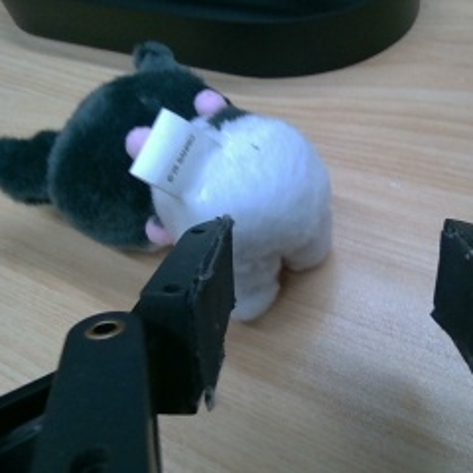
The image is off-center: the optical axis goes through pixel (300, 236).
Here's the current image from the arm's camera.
Q: in camera coordinates (x forward, y right, z up), what is the position of the white label? use mm.
A: 105, -32, 18
Q: Relative to the camera, where is the plush toy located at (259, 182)? Axes are x forward, y right, z up; units are mm.
A: 110, -11, 14
